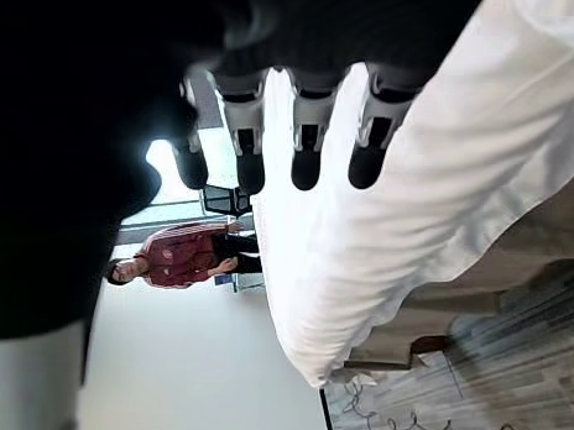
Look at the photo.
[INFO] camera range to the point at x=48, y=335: 6.0 centimeters
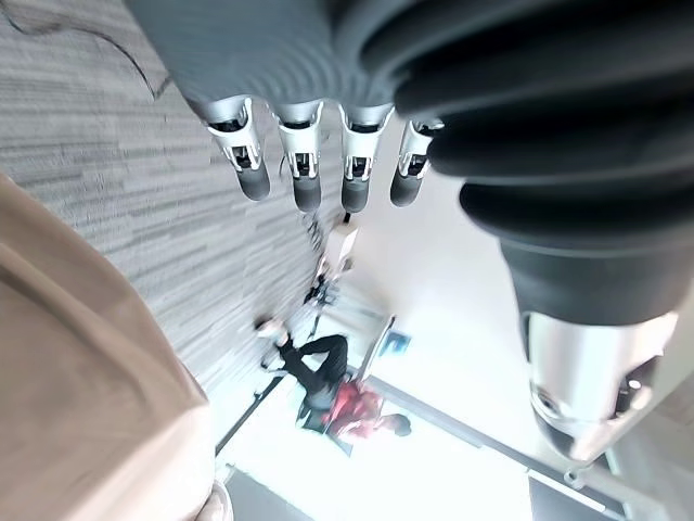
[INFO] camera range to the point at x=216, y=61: 6.7 centimeters
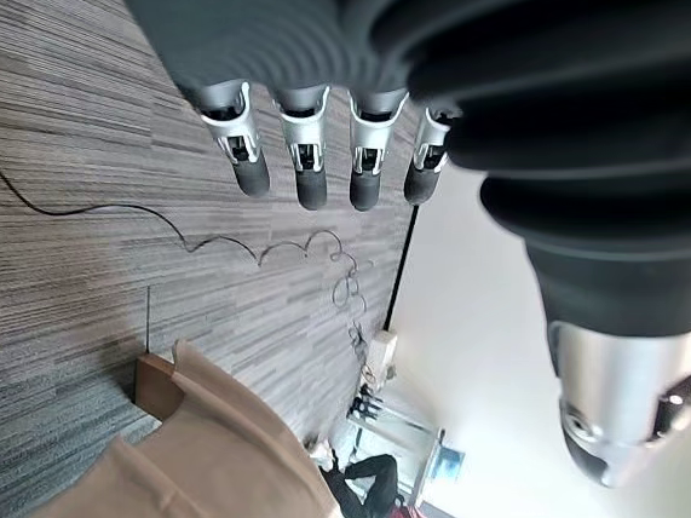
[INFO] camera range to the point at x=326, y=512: 57.4 centimeters
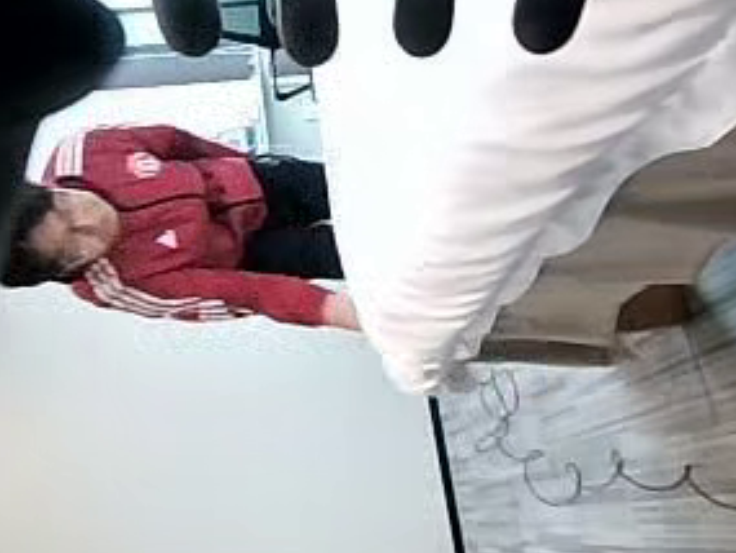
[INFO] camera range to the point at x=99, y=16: 6.5 centimeters
